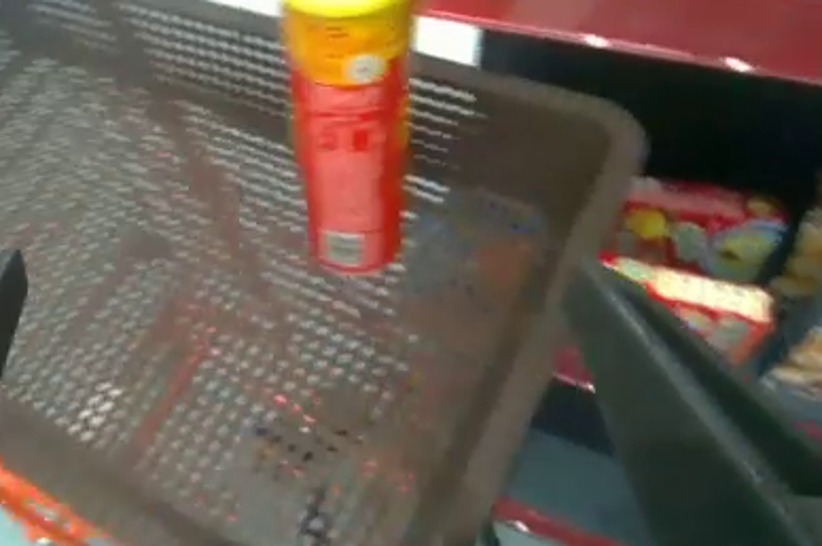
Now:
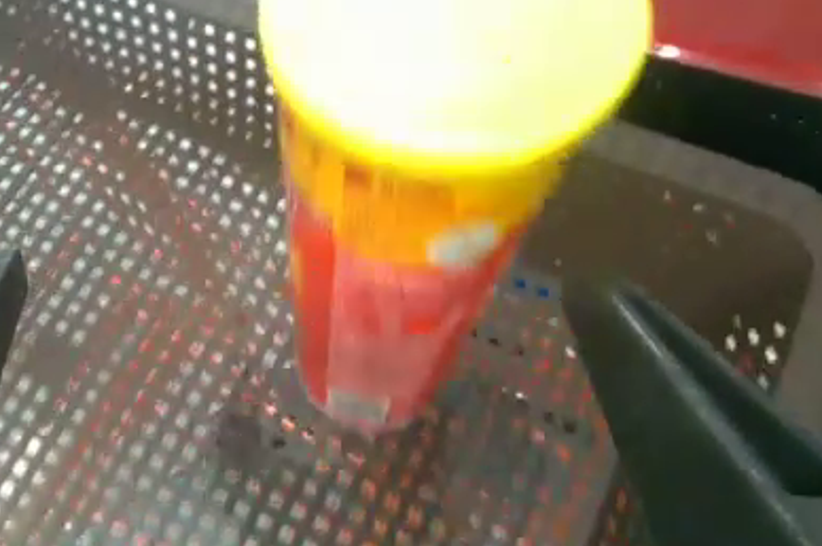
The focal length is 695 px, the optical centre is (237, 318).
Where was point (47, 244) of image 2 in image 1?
[140, 183]
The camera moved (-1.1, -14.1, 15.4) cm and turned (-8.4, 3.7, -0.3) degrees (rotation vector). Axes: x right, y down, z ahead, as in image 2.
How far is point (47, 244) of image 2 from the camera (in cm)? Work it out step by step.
Match in image 1: (140, 183)
Lens distortion: small
With the camera's turn undone = (140, 183) rotated by (8.4, -3.7, 0.3) degrees = (90, 70)
Parallax in y = 70 - 244 = -174 px
Pixels from centre = 70 - 318 = -248 px
Depth = (focal length * move down - pixels from centre * move ahead) / parallax = (695 * (-14.1) - (-248) * 15.4) / (-174) = (-9799.5 - (-3819.2)) / (-174) = -5980.3 / (-174) = 34.4 cm
